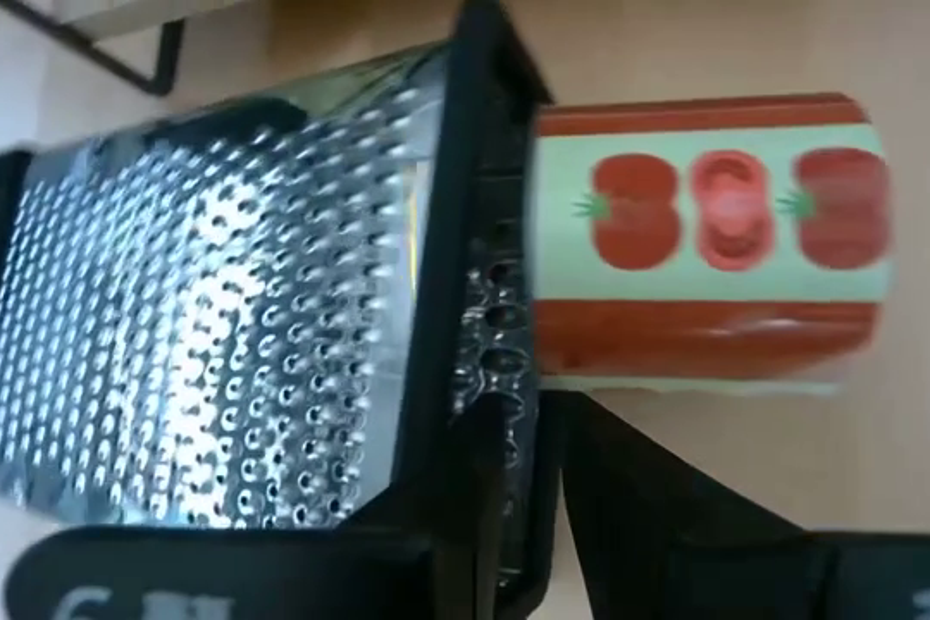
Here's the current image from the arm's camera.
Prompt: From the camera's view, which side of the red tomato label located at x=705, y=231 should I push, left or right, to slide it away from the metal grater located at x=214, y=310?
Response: left

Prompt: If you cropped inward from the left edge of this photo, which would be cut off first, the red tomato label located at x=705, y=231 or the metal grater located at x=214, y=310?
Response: the metal grater

